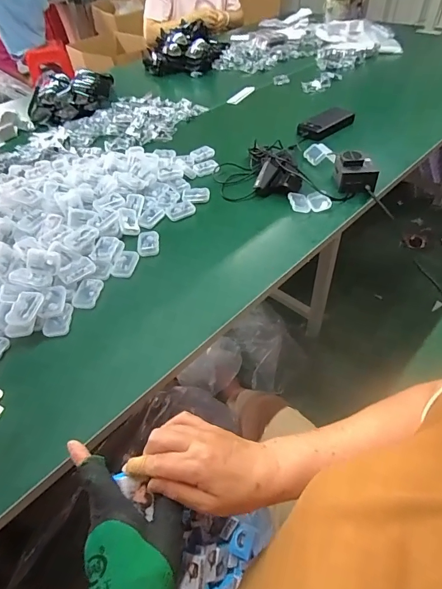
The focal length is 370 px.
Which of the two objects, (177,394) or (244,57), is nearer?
(177,394)

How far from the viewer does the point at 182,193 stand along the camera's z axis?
0.751 meters

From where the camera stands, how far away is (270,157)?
732 millimetres

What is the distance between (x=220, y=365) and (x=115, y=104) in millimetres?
832

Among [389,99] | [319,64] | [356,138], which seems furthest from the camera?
[356,138]

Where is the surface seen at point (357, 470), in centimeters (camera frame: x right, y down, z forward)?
(10.0, 13.0, 27.3)

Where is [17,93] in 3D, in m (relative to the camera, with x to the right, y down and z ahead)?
(-1.307, -1.289, 2.343)

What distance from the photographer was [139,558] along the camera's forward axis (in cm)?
31.2

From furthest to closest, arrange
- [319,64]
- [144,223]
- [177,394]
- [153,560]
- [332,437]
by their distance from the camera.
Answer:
[319,64]
[177,394]
[144,223]
[332,437]
[153,560]

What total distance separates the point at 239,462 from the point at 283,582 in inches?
4.99

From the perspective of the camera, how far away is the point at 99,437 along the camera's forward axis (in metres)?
0.429

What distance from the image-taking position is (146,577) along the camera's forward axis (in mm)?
303

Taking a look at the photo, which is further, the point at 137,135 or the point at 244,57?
the point at 244,57

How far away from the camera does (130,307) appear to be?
602mm

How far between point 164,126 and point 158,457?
2.844 ft

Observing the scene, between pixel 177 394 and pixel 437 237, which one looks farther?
pixel 437 237

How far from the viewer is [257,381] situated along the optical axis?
1.242 m

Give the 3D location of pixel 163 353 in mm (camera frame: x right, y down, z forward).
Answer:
(-96, 97, 605)

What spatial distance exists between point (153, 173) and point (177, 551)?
65.8 cm

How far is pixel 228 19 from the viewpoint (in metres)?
1.736

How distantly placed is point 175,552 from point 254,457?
0.112m

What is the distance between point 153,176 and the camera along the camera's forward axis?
762 millimetres

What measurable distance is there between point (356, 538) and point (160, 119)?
1.034m
